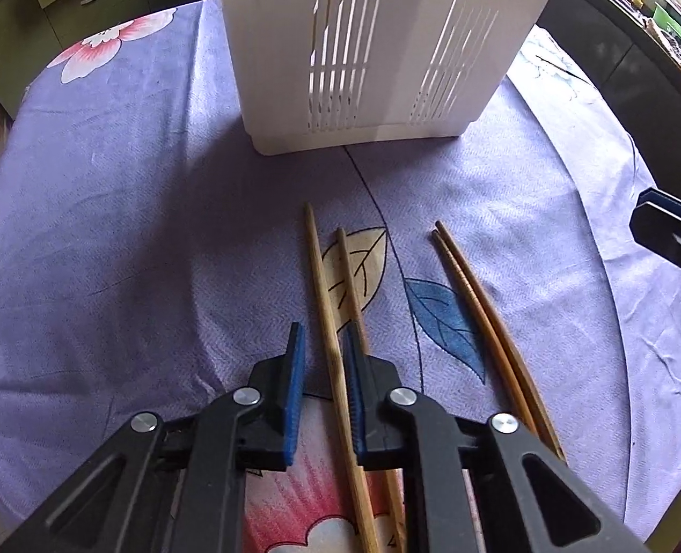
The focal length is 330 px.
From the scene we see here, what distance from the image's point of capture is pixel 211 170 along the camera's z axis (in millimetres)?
161

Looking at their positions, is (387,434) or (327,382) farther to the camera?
(327,382)

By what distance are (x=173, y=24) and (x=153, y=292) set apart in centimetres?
25.3

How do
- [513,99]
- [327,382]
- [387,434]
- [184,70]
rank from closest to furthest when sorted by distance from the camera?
[387,434], [327,382], [184,70], [513,99]

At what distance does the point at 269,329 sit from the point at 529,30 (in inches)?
7.29

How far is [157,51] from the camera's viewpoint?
0.19 metres

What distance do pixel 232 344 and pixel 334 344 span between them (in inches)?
1.74

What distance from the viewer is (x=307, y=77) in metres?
0.12

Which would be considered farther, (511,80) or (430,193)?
(511,80)

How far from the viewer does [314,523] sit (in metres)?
0.12

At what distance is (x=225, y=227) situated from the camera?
15.2cm

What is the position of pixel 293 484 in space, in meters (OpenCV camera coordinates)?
(-0.019, 0.090, 0.121)

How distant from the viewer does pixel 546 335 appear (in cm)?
15.5

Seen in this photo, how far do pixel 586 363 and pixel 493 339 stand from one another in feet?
0.25

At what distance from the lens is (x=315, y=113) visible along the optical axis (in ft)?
0.46

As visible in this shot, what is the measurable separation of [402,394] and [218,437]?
0.05 meters

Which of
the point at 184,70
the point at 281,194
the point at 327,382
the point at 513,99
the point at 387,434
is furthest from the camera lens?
the point at 513,99

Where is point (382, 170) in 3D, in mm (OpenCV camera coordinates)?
(23, -57, 172)

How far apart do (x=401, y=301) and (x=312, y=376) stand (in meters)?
0.05

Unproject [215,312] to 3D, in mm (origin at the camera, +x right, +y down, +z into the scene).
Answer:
(-55, 17, 140)

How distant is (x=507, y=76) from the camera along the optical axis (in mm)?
220

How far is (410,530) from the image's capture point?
0.05m

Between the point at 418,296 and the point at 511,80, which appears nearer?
the point at 418,296
